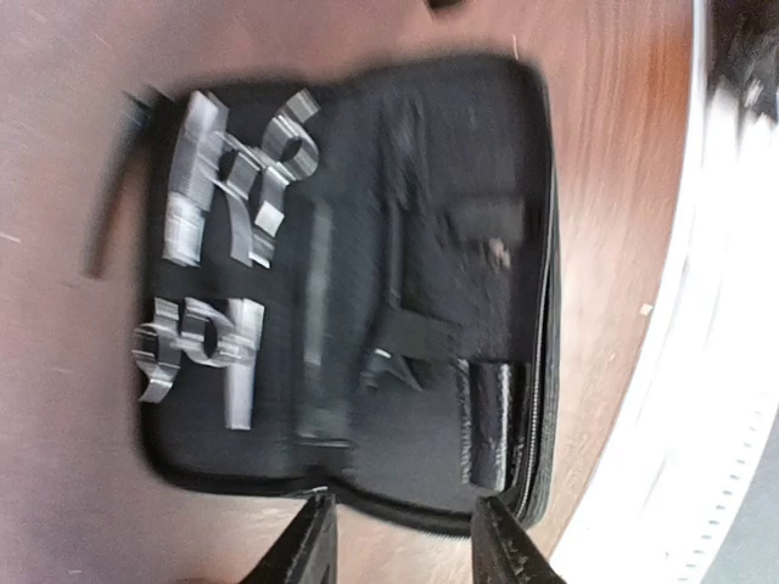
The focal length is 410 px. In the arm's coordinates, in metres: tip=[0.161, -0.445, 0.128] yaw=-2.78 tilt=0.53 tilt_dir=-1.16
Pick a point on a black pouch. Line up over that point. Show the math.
Black pouch: at (402, 383)
Spot straight below the gripper: (410, 439)
Error right in the image ≈ -0.004 m
Error up in the image ≈ 0.026 m
Image right, in the arm's axes = (cos(yaw), sin(yaw)) = (cos(-2.78), sin(-2.78)) = (-0.935, -0.354)
Image up, in the arm's axes = (-sin(yaw), cos(yaw)) = (0.354, -0.935)
Move = error right × image right + error up × image up = -0.004 × (-0.935, -0.354) + 0.026 × (0.354, -0.935) = (0.013, -0.023) m
Goal = tip + move = (0.161, -0.445) + (0.013, -0.023) = (0.174, -0.468) m
Distance to move = √(0.013² + (-0.023)²) = 0.026 m
Lined up before the move (within 0.02 m)? 0.026 ≥ 0.02, so no
